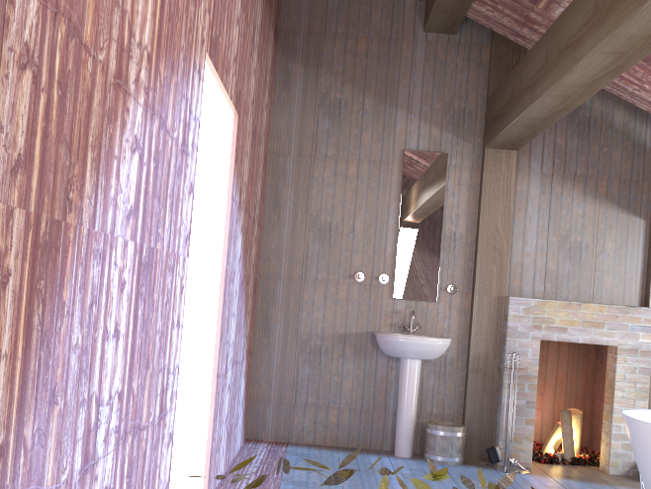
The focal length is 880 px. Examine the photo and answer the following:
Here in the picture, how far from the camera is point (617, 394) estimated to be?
6.81m

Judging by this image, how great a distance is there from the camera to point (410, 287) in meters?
7.02

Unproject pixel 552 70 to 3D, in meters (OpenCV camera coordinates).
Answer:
(1.29, -0.98, 5.07)

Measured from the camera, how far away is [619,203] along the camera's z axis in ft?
23.3

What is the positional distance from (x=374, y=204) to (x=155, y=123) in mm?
4436

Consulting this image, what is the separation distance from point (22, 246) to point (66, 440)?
60 centimetres

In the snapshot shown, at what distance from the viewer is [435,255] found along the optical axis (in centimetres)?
704

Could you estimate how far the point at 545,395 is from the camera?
8.18 meters

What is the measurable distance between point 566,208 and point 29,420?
5.95 meters

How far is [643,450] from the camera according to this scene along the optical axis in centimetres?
480

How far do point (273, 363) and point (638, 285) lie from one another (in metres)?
2.97

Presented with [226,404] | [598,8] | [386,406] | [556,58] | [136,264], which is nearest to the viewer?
[136,264]

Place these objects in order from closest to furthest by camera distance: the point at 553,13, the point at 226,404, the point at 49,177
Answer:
the point at 49,177
the point at 226,404
the point at 553,13

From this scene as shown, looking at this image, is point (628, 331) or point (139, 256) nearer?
point (139, 256)

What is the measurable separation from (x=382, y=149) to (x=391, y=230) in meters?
0.65

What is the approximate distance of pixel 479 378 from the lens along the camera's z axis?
692 cm

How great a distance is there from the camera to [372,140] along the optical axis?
712cm

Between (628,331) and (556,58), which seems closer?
(556,58)

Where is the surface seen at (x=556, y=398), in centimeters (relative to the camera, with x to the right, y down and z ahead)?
(214, 143, 818)

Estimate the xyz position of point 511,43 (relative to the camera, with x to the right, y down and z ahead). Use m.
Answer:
(1.47, -1.60, 7.08)

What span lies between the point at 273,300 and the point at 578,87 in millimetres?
3041

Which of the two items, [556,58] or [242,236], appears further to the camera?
[242,236]

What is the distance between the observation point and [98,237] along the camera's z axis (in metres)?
2.18
